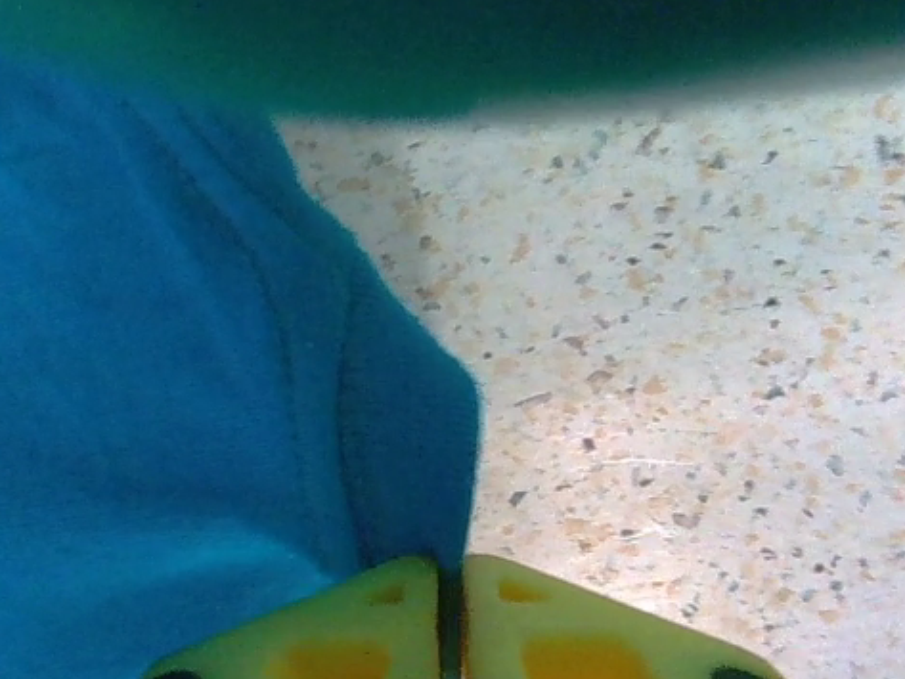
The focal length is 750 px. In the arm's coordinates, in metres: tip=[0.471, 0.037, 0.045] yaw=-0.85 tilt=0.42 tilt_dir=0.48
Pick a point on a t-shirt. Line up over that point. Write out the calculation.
T-shirt: pixel (56, 423)
Spot straight below the gripper: (431, 516)
Offset right in the image ≈ -0.058 m
Offset up in the image ≈ 0.017 m
Image right, in the arm's axes = (cos(yaw), sin(yaw)) = (cos(-0.85), sin(-0.85)) = (0.660, -0.751)
Image up, in the arm's axes = (-sin(yaw), cos(yaw)) = (0.751, 0.660)
Move = offset right × image right + offset up × image up = -0.058 × (0.660, -0.751) + 0.017 × (0.751, 0.660) = (-0.026, 0.055) m
Goal = tip + move = (0.471, 0.037) + (-0.026, 0.055) = (0.445, 0.092) m
Distance to move = √((-0.026)² + 0.055²) = 0.061 m
Lined up already (within 0.02 m)? 0.061 ≥ 0.02, so no
